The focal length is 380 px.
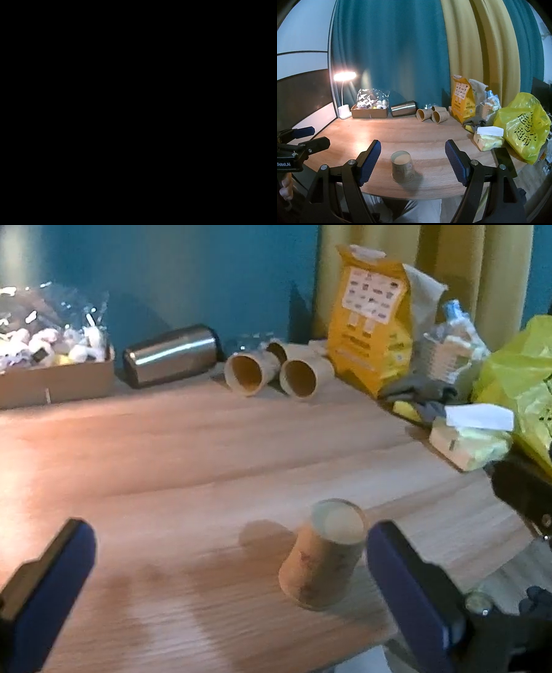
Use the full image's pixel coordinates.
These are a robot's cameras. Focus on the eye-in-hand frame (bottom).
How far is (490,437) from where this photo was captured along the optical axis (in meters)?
0.523

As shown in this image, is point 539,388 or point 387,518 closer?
point 387,518

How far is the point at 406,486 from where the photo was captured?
486mm

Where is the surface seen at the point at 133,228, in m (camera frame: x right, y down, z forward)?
(-0.228, -0.369, 0.519)

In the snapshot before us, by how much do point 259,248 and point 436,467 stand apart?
1.652 ft

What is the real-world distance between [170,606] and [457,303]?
27.33 inches

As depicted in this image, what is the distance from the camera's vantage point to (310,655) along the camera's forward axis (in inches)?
11.06

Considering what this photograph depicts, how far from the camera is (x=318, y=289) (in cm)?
77.0

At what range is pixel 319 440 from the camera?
547 mm

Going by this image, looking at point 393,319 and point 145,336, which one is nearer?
point 393,319

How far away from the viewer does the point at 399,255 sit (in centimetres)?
74.9

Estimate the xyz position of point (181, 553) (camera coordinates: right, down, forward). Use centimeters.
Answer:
(-8.9, 10.2, 34.8)

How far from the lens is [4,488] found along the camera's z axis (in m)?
0.357

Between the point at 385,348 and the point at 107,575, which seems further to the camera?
the point at 385,348

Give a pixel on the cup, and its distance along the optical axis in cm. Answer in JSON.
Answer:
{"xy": [322, 557], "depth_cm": 29.1}

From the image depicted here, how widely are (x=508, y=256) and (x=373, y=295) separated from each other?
1.579 ft

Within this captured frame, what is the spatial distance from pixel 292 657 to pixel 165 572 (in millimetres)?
139

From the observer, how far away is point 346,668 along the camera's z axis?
413mm
